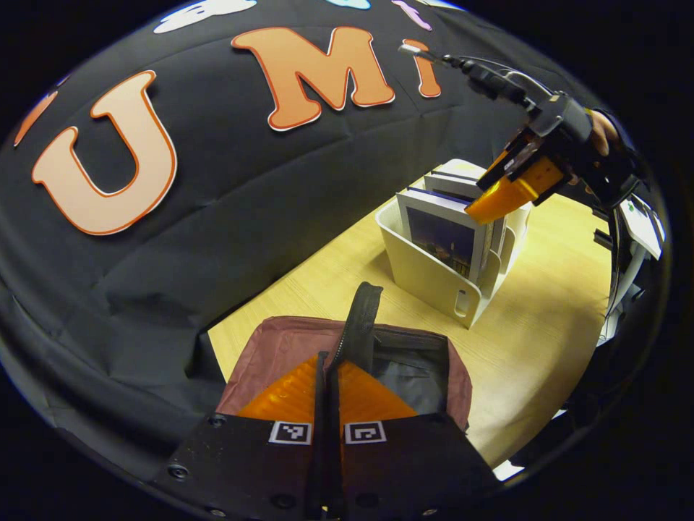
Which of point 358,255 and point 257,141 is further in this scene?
point 358,255

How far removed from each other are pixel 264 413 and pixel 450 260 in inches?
14.81

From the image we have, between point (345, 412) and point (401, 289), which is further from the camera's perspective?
point (401, 289)

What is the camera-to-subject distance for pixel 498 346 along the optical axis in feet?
1.11

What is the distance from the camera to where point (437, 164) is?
78.6 cm

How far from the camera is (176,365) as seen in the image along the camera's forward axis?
0.39 metres

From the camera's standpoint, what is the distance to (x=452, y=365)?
29.7 cm

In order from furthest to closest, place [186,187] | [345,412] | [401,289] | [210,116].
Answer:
[401,289] → [186,187] → [210,116] → [345,412]

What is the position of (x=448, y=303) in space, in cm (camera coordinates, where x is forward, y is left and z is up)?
(40.3, -19.4, -9.0)

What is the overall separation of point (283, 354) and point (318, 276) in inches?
11.62

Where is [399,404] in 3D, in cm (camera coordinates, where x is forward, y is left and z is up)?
(8.2, -2.6, -7.2)

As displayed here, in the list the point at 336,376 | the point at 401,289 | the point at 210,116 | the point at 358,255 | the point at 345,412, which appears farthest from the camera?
the point at 358,255

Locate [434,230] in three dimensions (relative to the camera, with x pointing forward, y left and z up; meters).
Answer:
(0.362, -0.145, 0.056)

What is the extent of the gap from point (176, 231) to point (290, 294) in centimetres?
34.0

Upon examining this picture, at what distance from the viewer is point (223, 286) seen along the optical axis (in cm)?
50.3

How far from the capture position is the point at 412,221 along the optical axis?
39.4 centimetres

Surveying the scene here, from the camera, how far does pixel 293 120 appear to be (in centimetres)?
36.9

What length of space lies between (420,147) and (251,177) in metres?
0.57

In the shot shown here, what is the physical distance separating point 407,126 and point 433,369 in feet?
2.27

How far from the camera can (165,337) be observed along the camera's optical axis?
0.42 meters

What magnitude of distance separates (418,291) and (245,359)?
0.37m

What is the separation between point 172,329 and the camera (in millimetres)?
451
